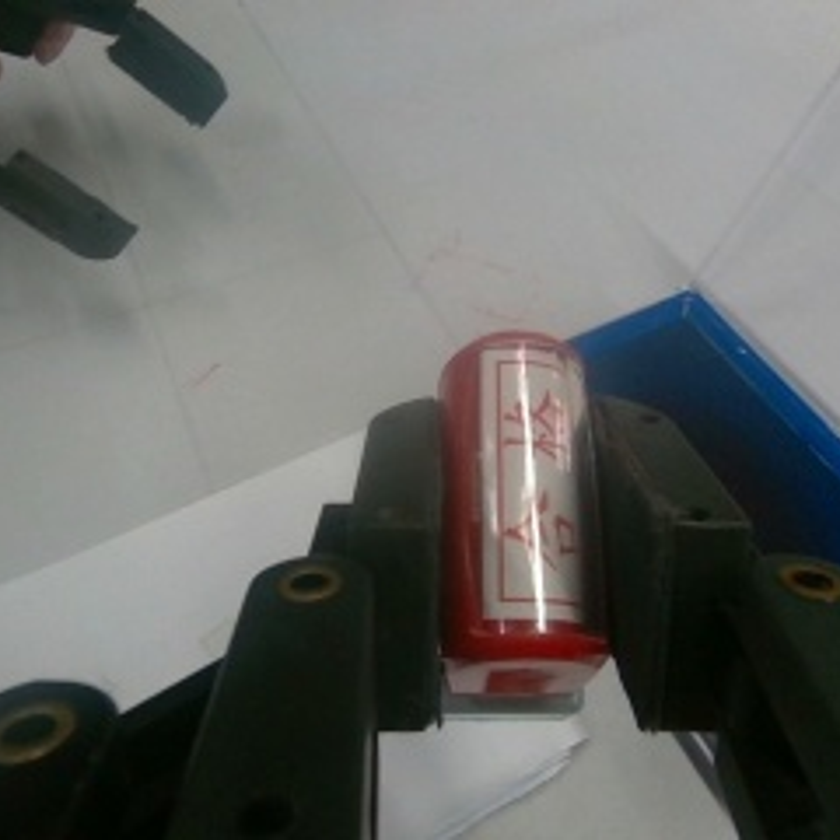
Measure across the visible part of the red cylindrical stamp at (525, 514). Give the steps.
Actual size ≈ 4.5 cm
Opposite edges: (525, 334), (525, 694)
Size in the image = 694 - 334 = 360 px
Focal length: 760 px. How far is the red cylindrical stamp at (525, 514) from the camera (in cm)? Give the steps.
Distance from the camera = focal length × actual size / size in the image = 760 × 4.5 / 360 = 9.5 cm
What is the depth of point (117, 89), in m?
0.35
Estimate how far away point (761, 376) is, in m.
0.23
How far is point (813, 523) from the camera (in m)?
0.20
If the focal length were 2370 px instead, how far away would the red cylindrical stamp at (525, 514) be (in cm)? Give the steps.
Distance from the camera = focal length × actual size / size in the image = 2370 × 4.5 / 360 = 29.6 cm
